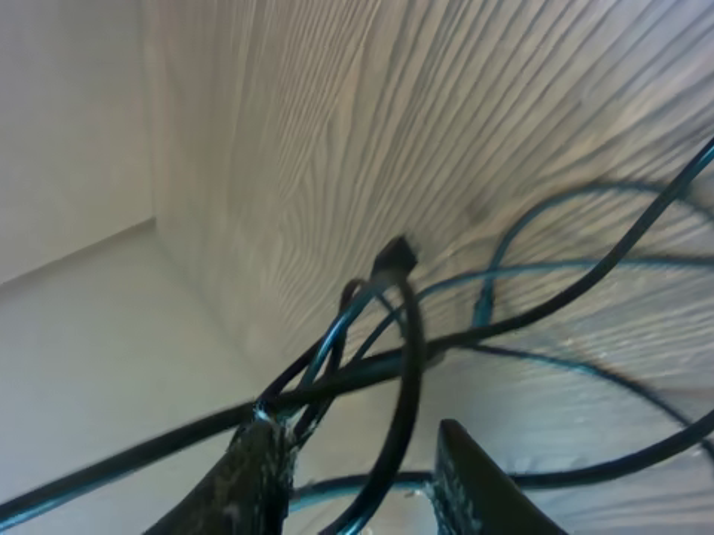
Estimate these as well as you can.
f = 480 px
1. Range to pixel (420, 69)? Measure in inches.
about 9.8in
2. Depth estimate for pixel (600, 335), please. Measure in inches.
about 9.8in
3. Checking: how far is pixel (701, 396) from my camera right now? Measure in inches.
about 8.7in
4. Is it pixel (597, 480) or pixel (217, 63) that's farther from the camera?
pixel (217, 63)
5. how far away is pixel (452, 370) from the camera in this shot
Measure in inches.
about 14.8in
